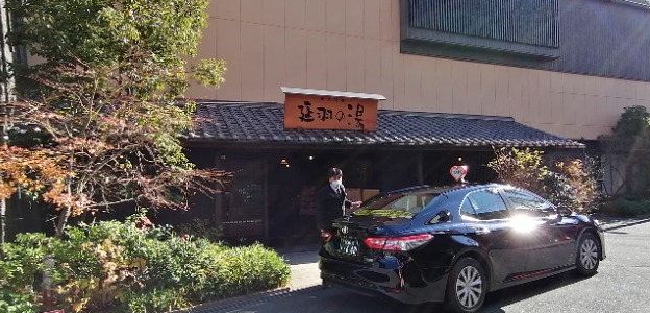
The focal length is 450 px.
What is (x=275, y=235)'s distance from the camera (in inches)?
407

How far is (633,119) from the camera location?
53.3 feet

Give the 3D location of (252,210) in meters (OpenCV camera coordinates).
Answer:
(-1.64, 1.23, 10.21)

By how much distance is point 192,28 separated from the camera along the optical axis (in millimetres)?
7179

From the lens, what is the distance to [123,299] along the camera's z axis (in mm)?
5208

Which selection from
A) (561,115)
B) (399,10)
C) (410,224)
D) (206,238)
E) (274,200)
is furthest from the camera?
(561,115)

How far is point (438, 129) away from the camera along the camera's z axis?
37.7 ft

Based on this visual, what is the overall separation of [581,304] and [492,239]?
4.17 feet

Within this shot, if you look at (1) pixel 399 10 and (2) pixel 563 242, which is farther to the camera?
(1) pixel 399 10

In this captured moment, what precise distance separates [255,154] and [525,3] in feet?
33.4

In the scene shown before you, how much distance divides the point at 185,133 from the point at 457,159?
300 inches

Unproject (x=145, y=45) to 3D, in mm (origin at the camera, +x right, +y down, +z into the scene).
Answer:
(-2537, -1568, 6440)

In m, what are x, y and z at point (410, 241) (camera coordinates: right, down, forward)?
(0.87, 0.86, 4.45)

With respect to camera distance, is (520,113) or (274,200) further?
(520,113)

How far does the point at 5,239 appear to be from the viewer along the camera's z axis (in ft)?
20.6

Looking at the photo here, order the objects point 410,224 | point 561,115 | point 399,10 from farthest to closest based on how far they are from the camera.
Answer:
point 561,115
point 399,10
point 410,224

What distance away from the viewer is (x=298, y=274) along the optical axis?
7086 millimetres

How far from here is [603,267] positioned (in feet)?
21.9

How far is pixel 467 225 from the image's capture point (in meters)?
4.86

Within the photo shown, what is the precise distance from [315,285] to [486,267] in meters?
2.50

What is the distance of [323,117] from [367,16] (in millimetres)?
3579

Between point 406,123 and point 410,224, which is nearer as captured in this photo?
point 410,224

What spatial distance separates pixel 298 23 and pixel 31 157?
746cm
